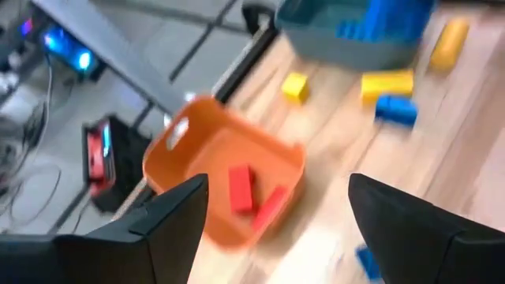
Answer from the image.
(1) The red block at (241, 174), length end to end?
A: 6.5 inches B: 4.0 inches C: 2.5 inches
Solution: C
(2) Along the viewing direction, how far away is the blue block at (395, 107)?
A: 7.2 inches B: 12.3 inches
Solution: B
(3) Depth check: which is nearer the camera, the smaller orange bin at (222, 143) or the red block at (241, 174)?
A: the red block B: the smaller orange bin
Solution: A
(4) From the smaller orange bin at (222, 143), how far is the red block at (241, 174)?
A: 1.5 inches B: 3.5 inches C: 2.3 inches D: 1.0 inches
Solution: B
